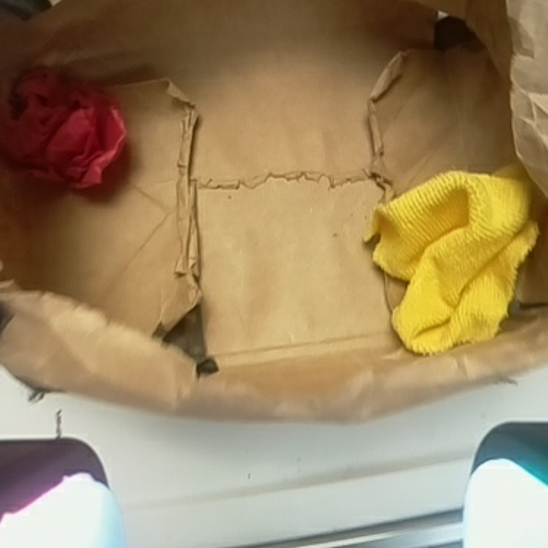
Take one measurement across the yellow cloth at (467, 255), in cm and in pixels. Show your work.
Real span ≈ 6.9 cm
Edge pixels: (392, 278), (538, 235)
Span in pixels = √((538 - 392)² + (278 - 235)²) = 152 px
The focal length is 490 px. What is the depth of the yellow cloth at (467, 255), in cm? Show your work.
Distance from the camera = focal length · real span / span in pixels = 490 · 6.9 / 152 = 22.2 cm
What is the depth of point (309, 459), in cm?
24.7
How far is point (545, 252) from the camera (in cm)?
20.0
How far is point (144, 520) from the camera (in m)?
0.242
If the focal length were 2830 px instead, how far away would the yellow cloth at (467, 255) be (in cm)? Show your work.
Distance from the camera = focal length · real span / span in pixels = 2830 · 6.9 / 152 = 128.5 cm
